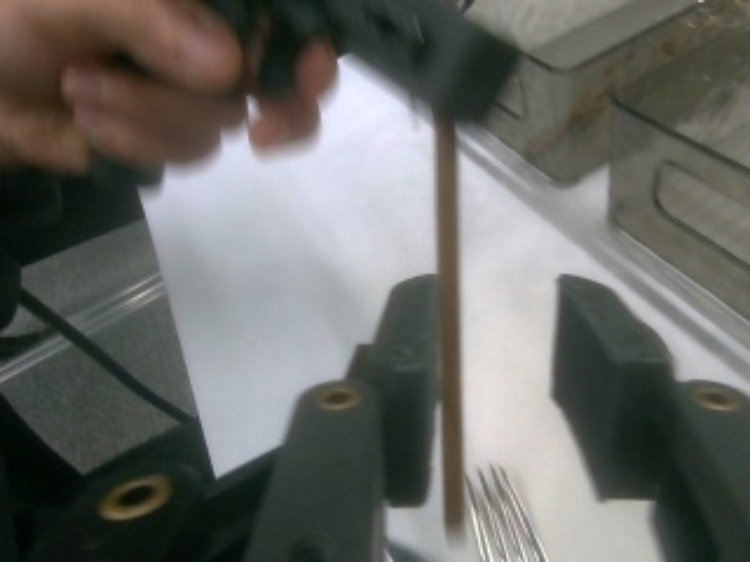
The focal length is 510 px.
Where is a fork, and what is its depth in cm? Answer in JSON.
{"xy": [502, 532], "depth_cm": 19.4}
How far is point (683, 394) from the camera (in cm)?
7.2
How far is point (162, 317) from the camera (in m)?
1.217
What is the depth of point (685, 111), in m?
0.274
